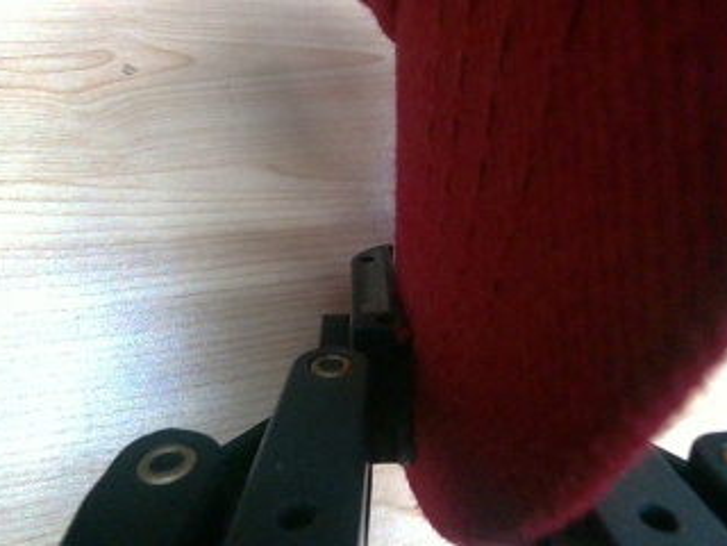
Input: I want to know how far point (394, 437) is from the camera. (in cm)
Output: I'd say 8.9 centimetres.
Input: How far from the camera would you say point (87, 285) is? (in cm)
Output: It's about 12.3 centimetres away.
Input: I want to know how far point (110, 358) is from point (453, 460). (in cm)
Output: Somewhere around 8.4 centimetres.
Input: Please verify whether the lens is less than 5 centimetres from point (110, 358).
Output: no
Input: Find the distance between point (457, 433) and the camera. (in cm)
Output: 7.5 centimetres.
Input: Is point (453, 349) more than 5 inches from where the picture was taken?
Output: no
